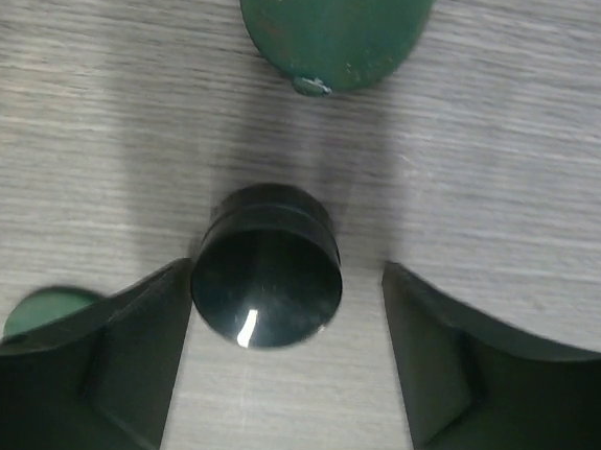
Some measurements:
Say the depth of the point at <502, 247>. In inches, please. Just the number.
5.9
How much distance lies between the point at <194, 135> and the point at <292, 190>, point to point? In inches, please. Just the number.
1.4
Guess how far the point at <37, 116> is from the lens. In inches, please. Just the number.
5.0
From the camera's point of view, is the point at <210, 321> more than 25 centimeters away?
no
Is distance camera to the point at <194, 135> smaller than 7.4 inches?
yes
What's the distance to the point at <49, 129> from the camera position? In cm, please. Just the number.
12.9
